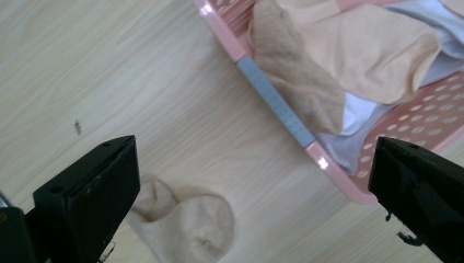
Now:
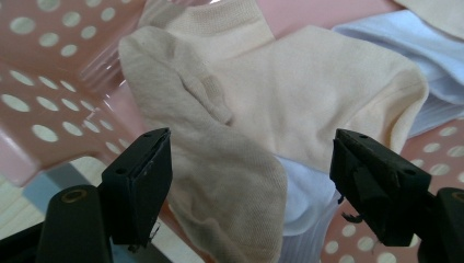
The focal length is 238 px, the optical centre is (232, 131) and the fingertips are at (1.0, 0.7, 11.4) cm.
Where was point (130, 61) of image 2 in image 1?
[262, 17]
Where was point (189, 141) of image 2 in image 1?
[287, 69]
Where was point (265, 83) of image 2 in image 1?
[333, 39]
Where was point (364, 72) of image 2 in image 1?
[399, 34]
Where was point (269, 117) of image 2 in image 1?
[334, 62]
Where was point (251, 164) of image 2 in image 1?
[323, 85]
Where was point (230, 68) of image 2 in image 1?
[311, 29]
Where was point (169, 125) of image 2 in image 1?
[274, 59]
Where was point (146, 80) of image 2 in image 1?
[269, 28]
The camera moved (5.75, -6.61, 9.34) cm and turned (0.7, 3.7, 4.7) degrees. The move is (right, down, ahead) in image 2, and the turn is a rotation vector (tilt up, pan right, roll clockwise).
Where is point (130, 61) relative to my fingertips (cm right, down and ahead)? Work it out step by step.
Match in image 1: (262, 17)
Lens distortion: small
Corrected for the turn = (262, 17) rotated by (-0.7, -3.7, -4.7) degrees = (237, 20)
Disparity in x = 237 − 130 = 107 px
Pixels from centre = 237 − 232 = 5 px
Depth = (focal length × move right − pixels from centre × move ahead) / disparity = (238 × 5.75 − 5 × 9.34) / 107 = (1368.5 − 46.7) / 107 = 1321.8 / 107 = 12.4 cm
Right of the camera = (x − centre x) × depth / focal length = (130 − 232) × 12.4 / 238 = -5.3 cm
Down from the camera = (y − centre y) × depth / focal length = (61 − 131) × 12.4 / 238 = -3.6 cm
Offset = (right, down, depth) − fingertips = (-5.3, -3.6, 12.4) − (1.0, 0.7, 11.4) = (-6.3, -4.3, 1.0) cm
Is that point where the fingertips would close? no
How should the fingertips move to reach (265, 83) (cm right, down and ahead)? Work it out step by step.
Match in image 1: (333, 39)
Lens distortion: small
Corrected for the turn = (333, 39) rotated by (-0.7, -3.7, -4.7) degrees = (307, 37)
Disparity in y = 37 − 83 = -46 px
Pixels from centre = 37 − 131 = -94 px
Depth = (focal length × move down − pixels from centre × move ahead) / disparity = (238 × (-6.61) − (-94) × 9.34) / (-46) = (-1573.18 − (-877.96)) / (-46) = -695.22 / (-46) = 15.1 cm
Right of the camera = (x − centre x) × depth / focal length = (265 − 232) × 15.1 / 238 = 2.1 cm
Down from the camera = (y − centre y) × depth / focal length = (83 − 131) × 15.1 / 238 = -3.0 cm
Offset = (right, down, depth) − fingertips = (2.1, -3.0, 15.1) − (1.0, 0.7, 11.4) = (1.1, -3.7, 3.7) cm
Is that point where the fingertips would close? no
